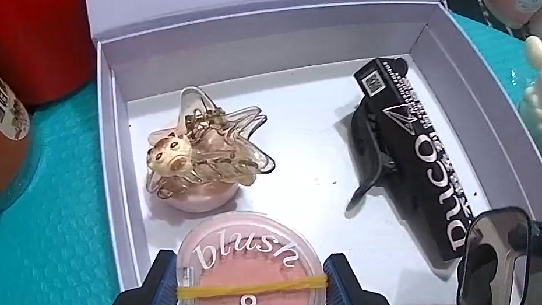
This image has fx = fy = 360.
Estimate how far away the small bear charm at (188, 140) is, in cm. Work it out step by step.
Physical size ≈ 4.9 cm
Opposite edges: (149, 148), (256, 129)
Size in the image = √((256 - 149)² + (148 - 129)²) = 109 px
Depth = focal length · physical size / size in the image = 360 · 4.9 / 109 = 16.2 cm
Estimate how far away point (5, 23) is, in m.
0.150
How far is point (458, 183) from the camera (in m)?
0.176
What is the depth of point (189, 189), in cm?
16.9
